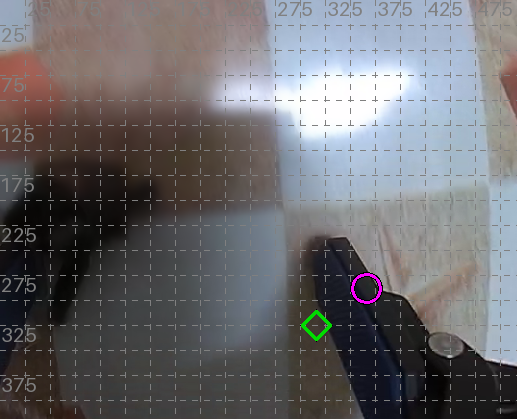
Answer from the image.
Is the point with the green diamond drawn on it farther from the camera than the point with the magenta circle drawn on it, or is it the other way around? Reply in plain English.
The farther one is the point with the green diamond drawn on it.
